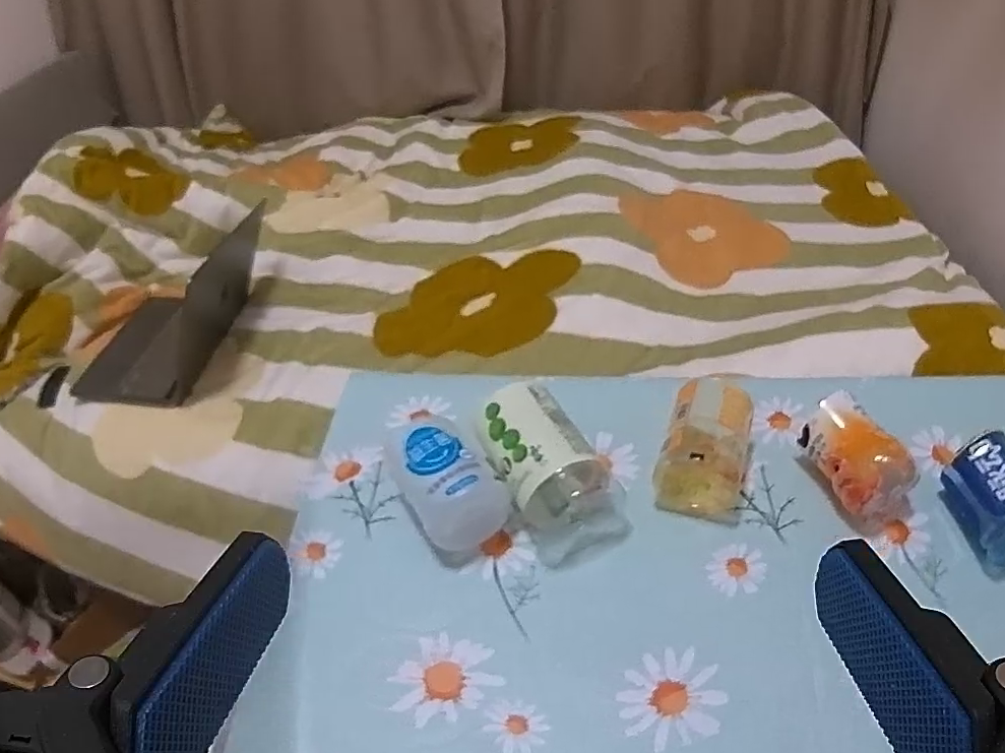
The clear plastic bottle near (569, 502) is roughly 0.058 meters across.
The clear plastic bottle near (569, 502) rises 0.061 meters from the table.
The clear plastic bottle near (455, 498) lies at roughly 0.364 meters from the camera.
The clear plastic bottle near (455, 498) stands 0.060 meters high.
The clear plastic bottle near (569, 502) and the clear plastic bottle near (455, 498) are 0.069 meters apart.
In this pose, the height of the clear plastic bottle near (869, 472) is 0.058 meters.
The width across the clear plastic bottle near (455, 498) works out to 0.056 meters.
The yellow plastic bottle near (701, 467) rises 0.059 meters from the table.
